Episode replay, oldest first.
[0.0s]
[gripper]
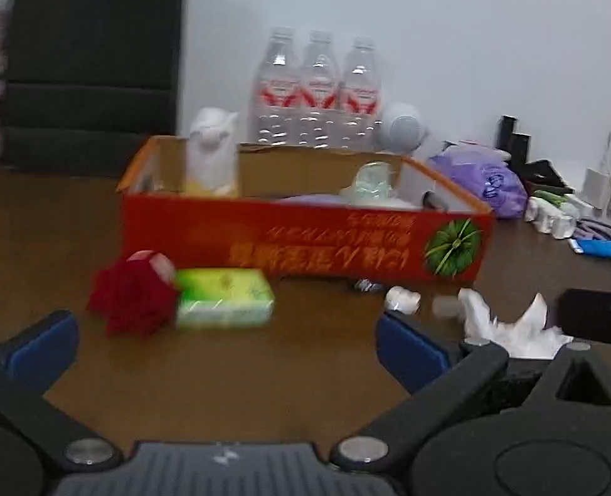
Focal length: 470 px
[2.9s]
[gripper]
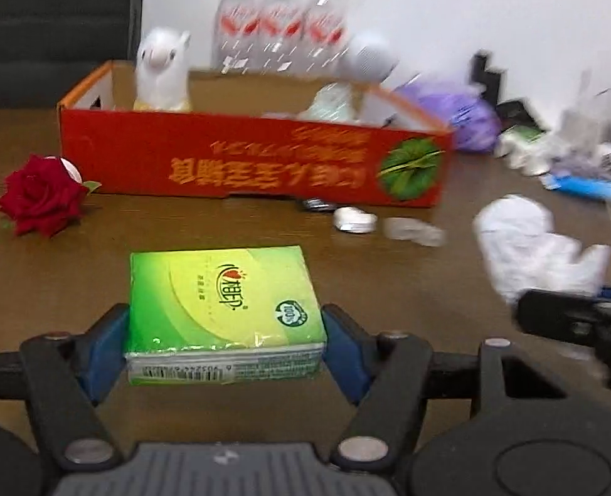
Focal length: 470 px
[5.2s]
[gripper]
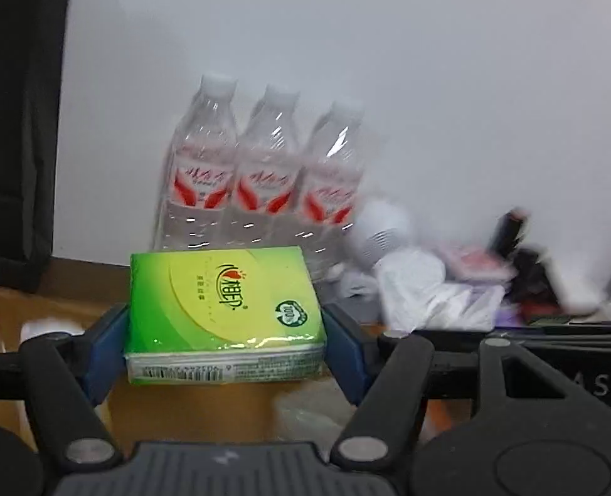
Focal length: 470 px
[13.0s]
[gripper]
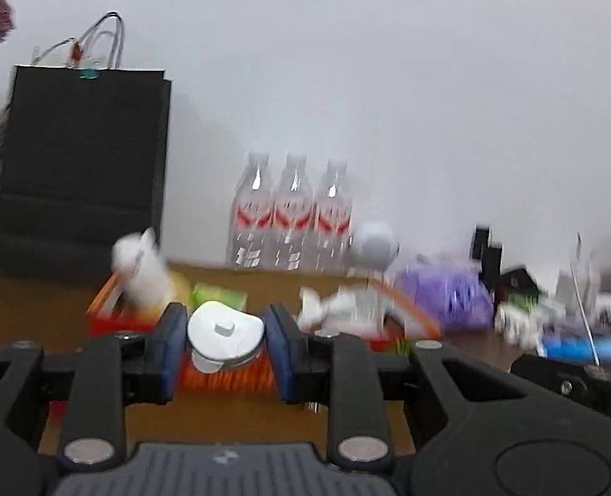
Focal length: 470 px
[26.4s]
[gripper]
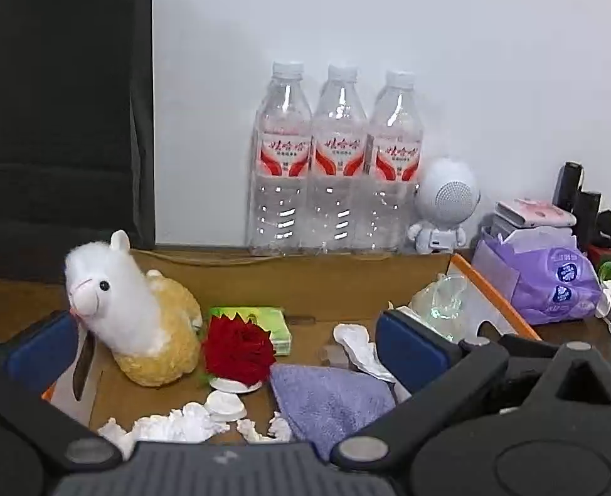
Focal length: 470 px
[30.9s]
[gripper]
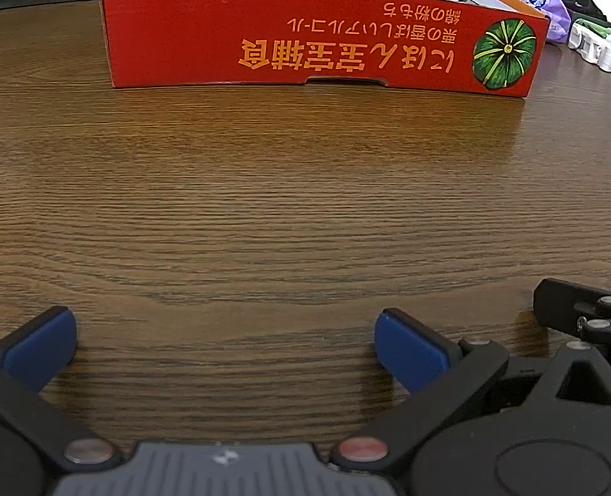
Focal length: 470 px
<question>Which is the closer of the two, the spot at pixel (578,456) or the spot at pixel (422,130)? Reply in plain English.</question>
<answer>Of the spot at pixel (578,456) and the spot at pixel (422,130), the shallower in depth is the spot at pixel (578,456).</answer>
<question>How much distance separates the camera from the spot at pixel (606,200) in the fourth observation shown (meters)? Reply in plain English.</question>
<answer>The camera is separated from the spot at pixel (606,200) in the fourth observation shown by 0.889 m.</answer>
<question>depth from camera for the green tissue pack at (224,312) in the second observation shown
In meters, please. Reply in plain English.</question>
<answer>The camera sees the green tissue pack at (224,312) in the second observation shown at a depth of 0.137 m.</answer>
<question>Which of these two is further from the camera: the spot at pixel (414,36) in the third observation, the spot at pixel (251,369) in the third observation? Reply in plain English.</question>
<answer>Of the pair the spot at pixel (414,36) in the third observation and the spot at pixel (251,369) in the third observation, the one farther out is the spot at pixel (414,36) in the third observation.</answer>
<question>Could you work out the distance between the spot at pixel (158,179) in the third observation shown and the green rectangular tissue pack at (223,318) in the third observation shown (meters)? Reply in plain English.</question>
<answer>Taking depth into account, the spot at pixel (158,179) in the third observation shown and the green rectangular tissue pack at (223,318) in the third observation shown are 0.358 m apart.</answer>
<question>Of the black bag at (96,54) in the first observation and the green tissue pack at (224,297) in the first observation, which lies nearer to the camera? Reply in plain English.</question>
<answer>When the black bag at (96,54) in the first observation and the green tissue pack at (224,297) in the first observation are compared by distance to the camera, the closer is the green tissue pack.</answer>
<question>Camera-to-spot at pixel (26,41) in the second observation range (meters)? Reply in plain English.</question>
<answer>From the look of it, the spot at pixel (26,41) in the second observation is 0.482 m from the camera.</answer>
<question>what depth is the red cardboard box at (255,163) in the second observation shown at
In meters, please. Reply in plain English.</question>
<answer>The depth of the red cardboard box at (255,163) in the second observation shown is 0.348 m.</answer>
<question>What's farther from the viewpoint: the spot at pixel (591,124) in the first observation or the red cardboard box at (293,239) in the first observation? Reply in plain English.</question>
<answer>From the camera's viewpoint, the farther of the spot at pixel (591,124) in the first observation and the red cardboard box at (293,239) in the first observation is the spot at pixel (591,124) in the first observation.</answer>
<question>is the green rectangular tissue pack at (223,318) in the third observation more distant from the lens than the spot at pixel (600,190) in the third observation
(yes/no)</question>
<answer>no</answer>
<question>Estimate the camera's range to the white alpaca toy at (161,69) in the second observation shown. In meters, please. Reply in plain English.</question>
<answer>From the lens, the white alpaca toy at (161,69) in the second observation shown is about 0.390 m away.</answer>
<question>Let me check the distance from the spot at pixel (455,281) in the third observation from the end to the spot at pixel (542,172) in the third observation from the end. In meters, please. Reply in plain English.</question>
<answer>The distance from the spot at pixel (455,281) in the third observation from the end to the spot at pixel (542,172) in the third observation from the end is 0.359 m.</answer>
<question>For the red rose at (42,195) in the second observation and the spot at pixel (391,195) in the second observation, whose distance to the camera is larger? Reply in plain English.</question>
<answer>Comparing how far the red rose at (42,195) in the second observation and the spot at pixel (391,195) in the second observation are from the camera, the farther is the spot at pixel (391,195) in the second observation.</answer>
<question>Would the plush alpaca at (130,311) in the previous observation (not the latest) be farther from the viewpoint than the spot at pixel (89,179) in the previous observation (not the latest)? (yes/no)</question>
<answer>no</answer>
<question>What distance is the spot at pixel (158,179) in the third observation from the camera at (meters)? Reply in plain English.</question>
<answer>The distance from the camera to the spot at pixel (158,179) in the third observation is 0.458 m.</answer>
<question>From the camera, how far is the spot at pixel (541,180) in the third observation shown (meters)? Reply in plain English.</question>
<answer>The depth at the spot at pixel (541,180) in the third observation shown is 0.609 m.</answer>
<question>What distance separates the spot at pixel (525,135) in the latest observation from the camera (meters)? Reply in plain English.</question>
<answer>The spot at pixel (525,135) in the latest observation is at a depth of 0.289 m.</answer>
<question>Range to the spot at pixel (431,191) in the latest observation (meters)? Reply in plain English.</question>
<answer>The spot at pixel (431,191) in the latest observation sits 0.228 m from the camera.</answer>
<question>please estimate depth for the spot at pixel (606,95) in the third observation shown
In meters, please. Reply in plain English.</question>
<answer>Relative to the camera, the spot at pixel (606,95) in the third observation shown sits at a depth of 0.573 m.</answer>
